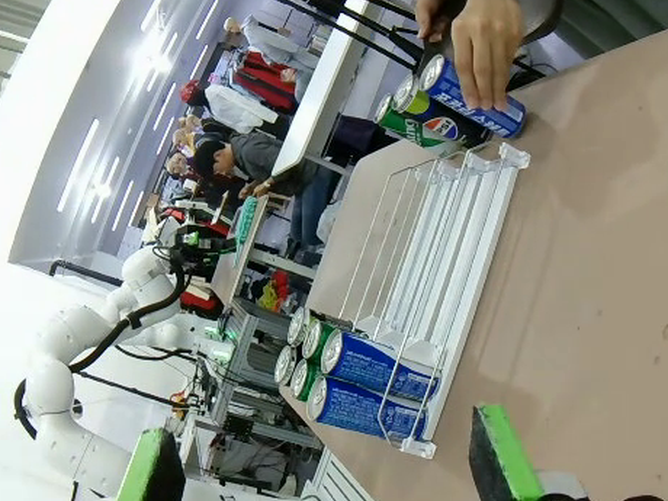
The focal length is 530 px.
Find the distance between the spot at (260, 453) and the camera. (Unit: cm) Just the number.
351.6
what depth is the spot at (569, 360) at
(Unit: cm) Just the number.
42.9
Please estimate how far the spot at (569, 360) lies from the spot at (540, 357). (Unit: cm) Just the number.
3.9
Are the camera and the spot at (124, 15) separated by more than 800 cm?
nope
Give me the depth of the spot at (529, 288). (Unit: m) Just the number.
0.519
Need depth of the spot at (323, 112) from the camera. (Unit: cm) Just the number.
221.7
